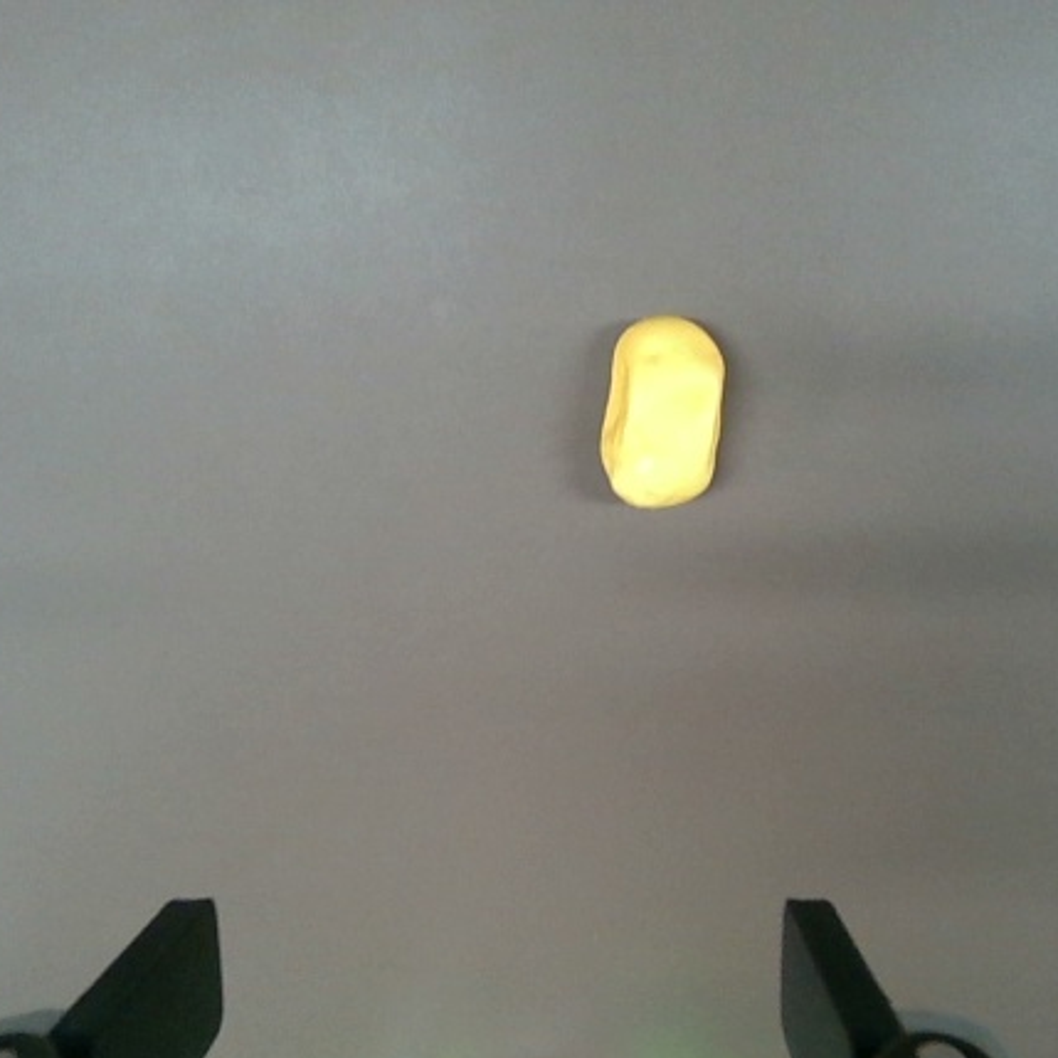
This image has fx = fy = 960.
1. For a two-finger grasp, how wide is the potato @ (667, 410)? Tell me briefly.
The potato @ (667, 410): about 5.7 cm.
